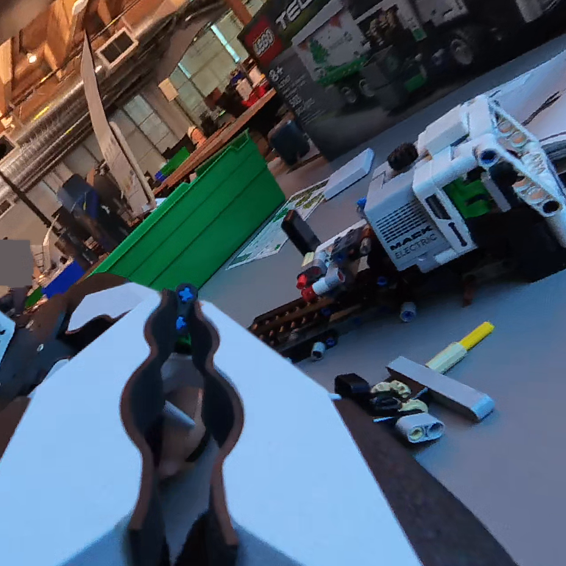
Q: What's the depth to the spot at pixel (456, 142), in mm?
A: 240 mm
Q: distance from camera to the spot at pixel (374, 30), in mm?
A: 559 mm
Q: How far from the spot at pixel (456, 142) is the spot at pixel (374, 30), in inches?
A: 14.6 in
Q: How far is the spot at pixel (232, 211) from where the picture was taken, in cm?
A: 65.4 cm
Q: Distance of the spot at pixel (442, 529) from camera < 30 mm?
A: No
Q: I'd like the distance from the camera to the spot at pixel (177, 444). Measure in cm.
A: 25.0 cm
